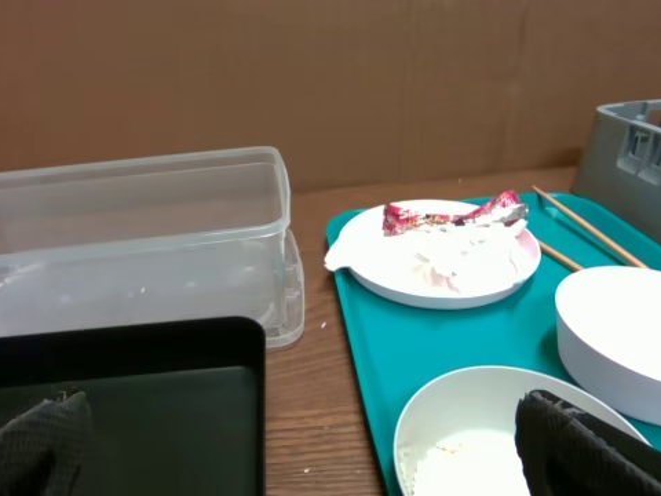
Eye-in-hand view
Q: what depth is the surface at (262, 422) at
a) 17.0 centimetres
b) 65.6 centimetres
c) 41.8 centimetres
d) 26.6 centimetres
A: d
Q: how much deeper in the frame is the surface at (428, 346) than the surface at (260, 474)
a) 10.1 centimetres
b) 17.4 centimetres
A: a
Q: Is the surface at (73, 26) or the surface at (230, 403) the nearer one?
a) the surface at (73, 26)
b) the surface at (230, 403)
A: b
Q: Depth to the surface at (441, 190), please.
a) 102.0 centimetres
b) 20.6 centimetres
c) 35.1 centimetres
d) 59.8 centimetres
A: d
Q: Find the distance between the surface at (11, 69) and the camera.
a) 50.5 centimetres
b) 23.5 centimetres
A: a
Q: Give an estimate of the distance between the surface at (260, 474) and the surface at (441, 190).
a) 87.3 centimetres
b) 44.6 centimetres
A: b
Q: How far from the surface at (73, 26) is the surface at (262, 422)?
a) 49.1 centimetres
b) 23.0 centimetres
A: a
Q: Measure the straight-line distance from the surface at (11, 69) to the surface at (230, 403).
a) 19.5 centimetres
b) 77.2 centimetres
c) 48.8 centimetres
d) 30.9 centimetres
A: c
